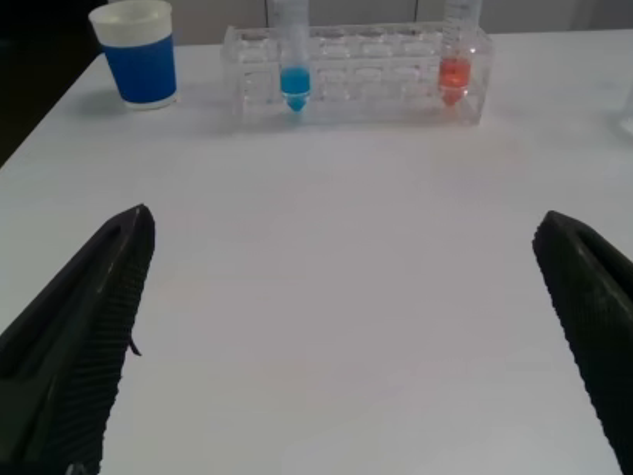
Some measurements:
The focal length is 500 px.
Given point (502, 348) and point (364, 36), the farther one from the lens is point (364, 36).
Measured from the camera, the blue tube at (293, 59) is 17.4 inches away.
Looking through the camera, point (191, 396) is about 10.1 inches away.
Measured from the camera, point (78, 348) is 2.8 inches away.
Seen from the camera, of point (163, 180) and point (147, 446) the further one is point (163, 180).
The estimated depth of point (479, 158) from the camera is 16.9 inches.
